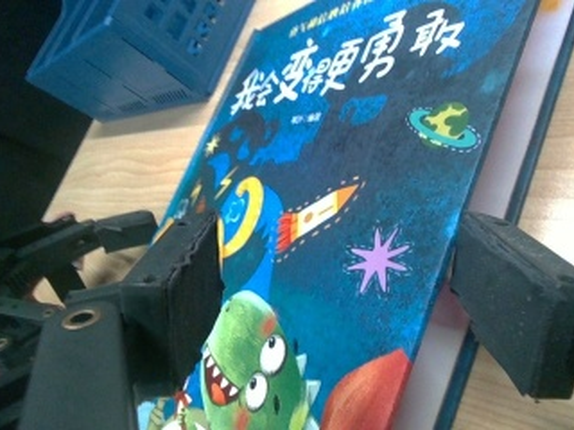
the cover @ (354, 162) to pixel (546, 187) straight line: 7.1 cm.
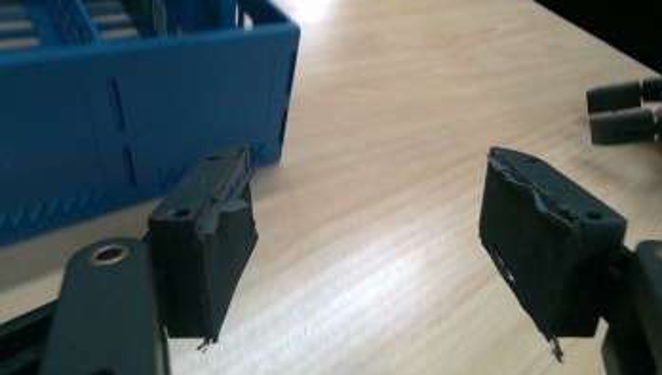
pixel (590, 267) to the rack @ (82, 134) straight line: 18.0 cm.
